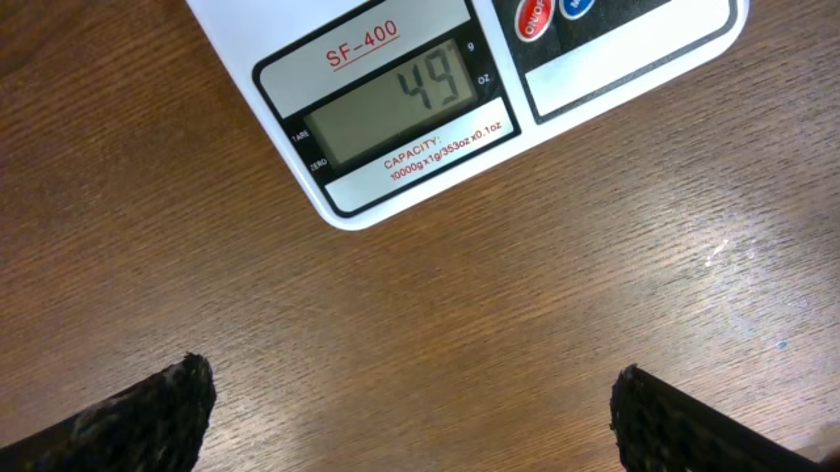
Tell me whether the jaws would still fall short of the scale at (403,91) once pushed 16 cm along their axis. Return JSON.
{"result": false}

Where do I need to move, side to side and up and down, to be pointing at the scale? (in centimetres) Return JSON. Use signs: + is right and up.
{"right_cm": -0.5, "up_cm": 5.5}

